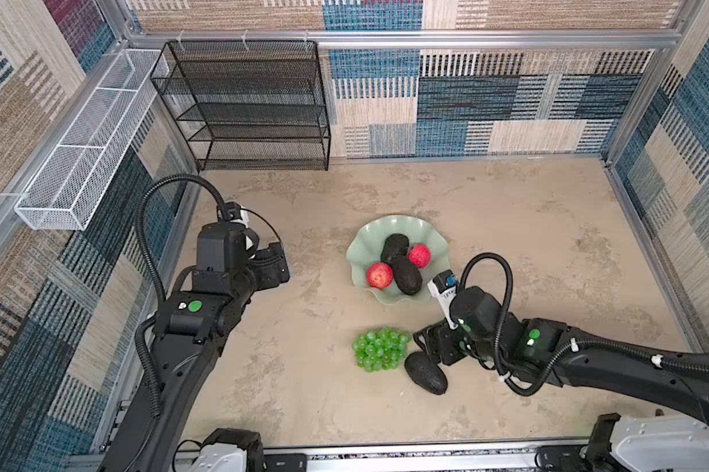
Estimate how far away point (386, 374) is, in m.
0.845
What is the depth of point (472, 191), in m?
1.176
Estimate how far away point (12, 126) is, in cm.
67.0
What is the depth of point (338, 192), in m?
1.176
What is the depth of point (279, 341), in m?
0.909
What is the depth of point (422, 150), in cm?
125.5
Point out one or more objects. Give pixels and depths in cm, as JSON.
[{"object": "black wire shelf rack", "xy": [259, 103], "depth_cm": 112.3}]
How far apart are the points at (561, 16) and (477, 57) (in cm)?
19.7
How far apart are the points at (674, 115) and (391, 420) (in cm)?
91.2
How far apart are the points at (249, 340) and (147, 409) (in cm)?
47.5
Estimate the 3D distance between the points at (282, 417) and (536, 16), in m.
0.973
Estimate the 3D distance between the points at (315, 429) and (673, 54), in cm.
110.2
